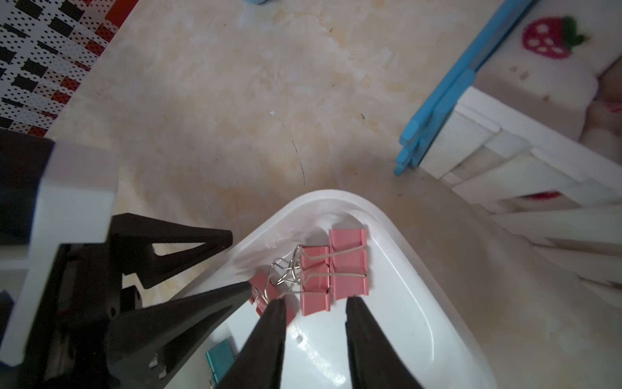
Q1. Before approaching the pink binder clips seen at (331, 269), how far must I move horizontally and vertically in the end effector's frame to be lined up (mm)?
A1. Move 15mm to the right and 48mm down.

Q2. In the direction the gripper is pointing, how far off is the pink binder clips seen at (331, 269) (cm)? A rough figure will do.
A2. Around 7cm forward.

